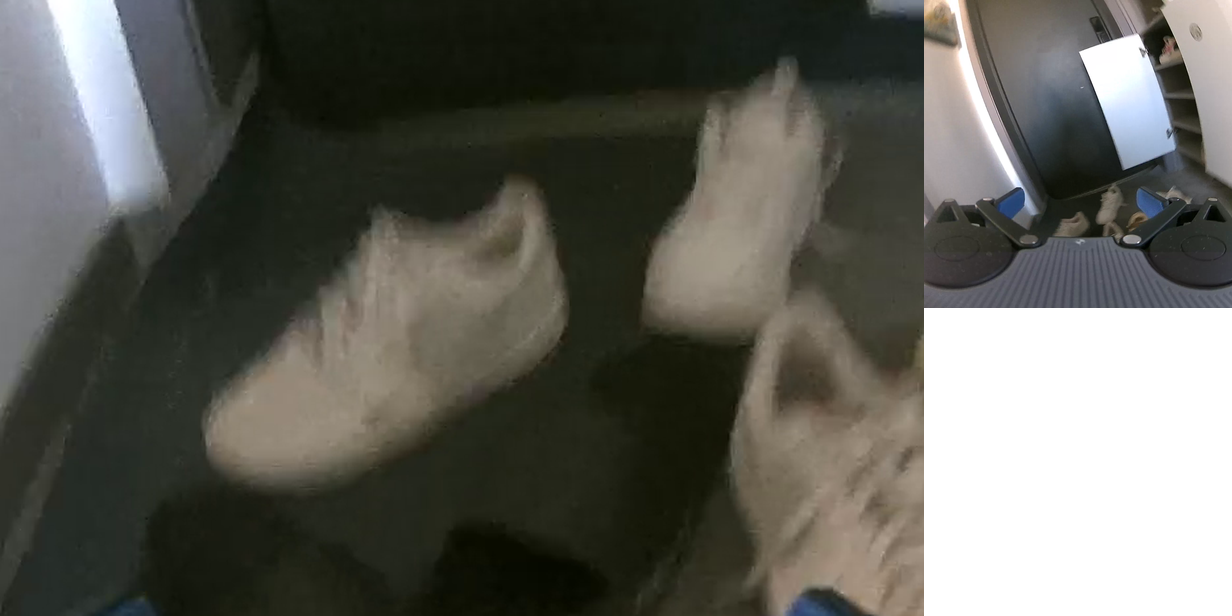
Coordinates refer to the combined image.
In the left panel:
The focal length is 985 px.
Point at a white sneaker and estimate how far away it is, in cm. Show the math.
Pixel: (395, 342)
Edges: (206, 451), (551, 229)
Size in the image = sqrt((551 - 206)^2 + (451 - 229)^2) = 410 px
Real size ≈ 28.8 cm
Distance = focal length * real size / size in the image = 985 * 28.8 / 410 = 69.2 cm
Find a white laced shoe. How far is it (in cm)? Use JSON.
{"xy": [855, 487], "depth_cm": 45.8}
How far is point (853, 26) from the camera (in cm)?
100.9
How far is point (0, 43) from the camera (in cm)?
70.9
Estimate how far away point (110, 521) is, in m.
0.629
